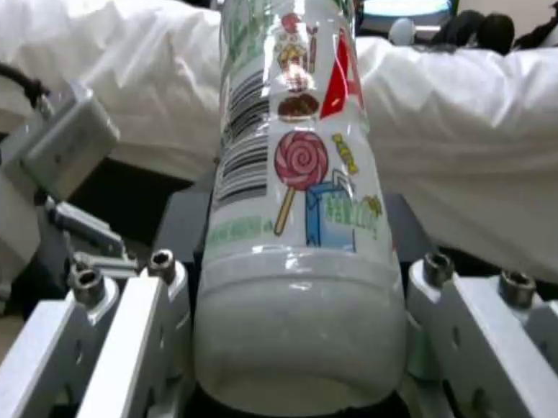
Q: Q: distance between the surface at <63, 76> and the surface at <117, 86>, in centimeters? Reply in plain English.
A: Roughly 10.5 cm in a straight line.
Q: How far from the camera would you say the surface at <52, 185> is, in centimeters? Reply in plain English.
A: Maybe 16.5 cm.
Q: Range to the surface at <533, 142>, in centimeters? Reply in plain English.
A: I'd estimate 48.1 cm.
